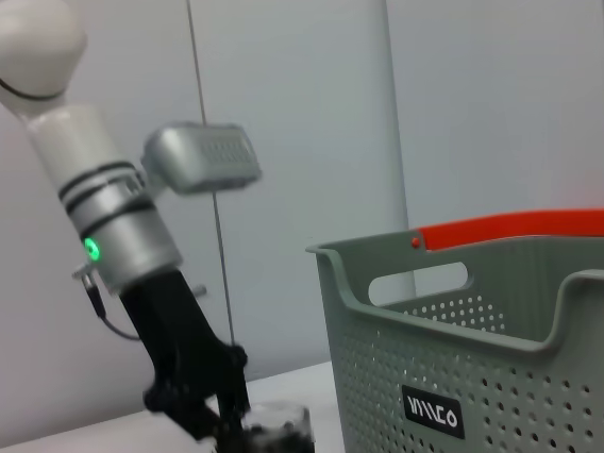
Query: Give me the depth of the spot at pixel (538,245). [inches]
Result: About 23in from the camera.
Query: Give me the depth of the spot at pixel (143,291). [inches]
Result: About 19in from the camera.
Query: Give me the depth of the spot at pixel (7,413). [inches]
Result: About 30in from the camera.
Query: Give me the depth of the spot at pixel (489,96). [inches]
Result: About 28in from the camera.
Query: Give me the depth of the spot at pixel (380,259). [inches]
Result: About 22in from the camera.
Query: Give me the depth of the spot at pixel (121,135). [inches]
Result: About 32in from the camera.
